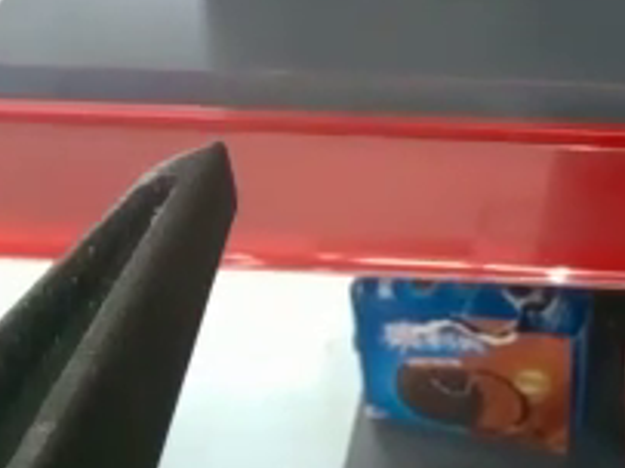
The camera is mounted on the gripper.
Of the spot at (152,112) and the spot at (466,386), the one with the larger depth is the spot at (466,386).
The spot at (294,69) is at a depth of 0.247 m.
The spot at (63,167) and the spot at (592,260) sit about 0.132 m from each other.
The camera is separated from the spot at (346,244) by 0.254 m.
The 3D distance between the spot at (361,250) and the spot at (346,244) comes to 0.004 m.
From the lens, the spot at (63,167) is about 0.267 m away.
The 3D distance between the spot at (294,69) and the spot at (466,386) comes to 0.376 m.
